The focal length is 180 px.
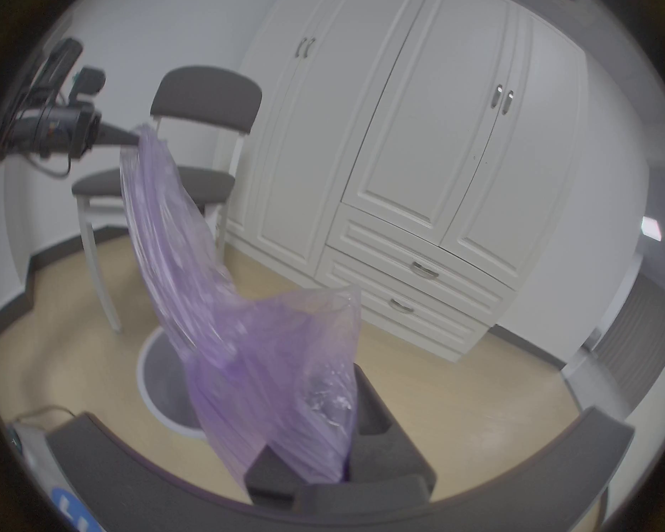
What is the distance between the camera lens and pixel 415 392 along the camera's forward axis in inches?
21.55

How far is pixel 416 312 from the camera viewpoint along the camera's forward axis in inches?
28.11

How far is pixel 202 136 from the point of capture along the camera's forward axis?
0.772m

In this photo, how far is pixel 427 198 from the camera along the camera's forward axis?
1.869ft

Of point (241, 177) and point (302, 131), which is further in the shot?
point (241, 177)

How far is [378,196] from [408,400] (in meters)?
0.724

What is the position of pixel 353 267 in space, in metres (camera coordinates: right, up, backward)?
(0.088, -0.007, -0.754)

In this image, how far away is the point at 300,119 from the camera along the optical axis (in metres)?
0.622

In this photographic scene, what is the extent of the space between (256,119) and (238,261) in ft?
2.300

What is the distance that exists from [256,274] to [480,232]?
3.146 feet

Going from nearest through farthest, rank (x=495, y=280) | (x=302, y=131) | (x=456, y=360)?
(x=495, y=280) → (x=302, y=131) → (x=456, y=360)

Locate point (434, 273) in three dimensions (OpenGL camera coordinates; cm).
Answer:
(37.6, -2.5, -62.7)

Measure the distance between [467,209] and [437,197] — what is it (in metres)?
0.112

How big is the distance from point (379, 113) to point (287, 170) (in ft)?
1.377

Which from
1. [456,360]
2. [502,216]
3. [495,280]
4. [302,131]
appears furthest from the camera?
[456,360]

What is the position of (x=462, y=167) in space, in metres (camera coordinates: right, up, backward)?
(0.433, 0.331, -0.488)

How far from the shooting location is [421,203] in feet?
1.913

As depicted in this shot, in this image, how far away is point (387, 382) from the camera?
0.568 m

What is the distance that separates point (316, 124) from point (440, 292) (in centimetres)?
80.8

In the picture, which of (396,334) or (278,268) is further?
(278,268)

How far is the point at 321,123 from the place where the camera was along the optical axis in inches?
23.70

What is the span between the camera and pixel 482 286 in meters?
0.577
